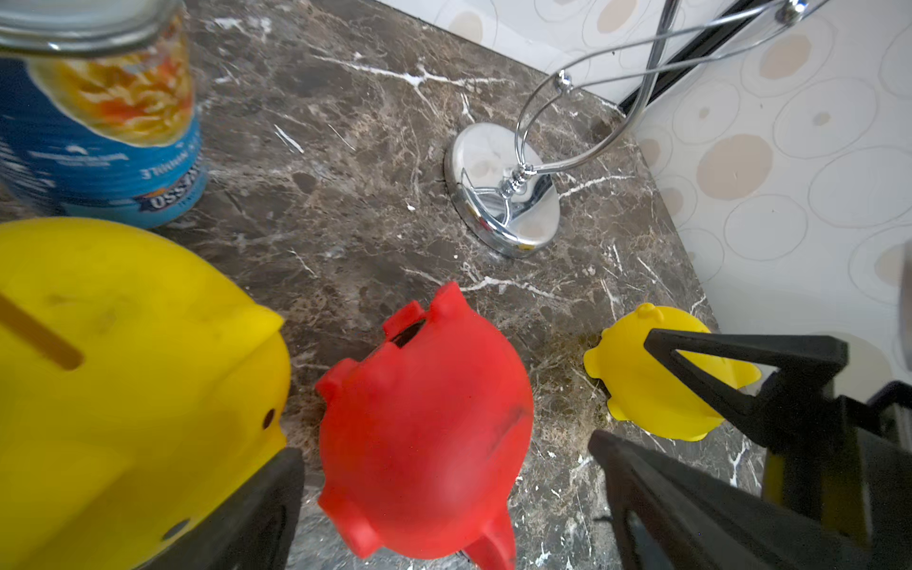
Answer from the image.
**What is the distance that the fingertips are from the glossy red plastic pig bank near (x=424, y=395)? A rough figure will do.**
0.04 m

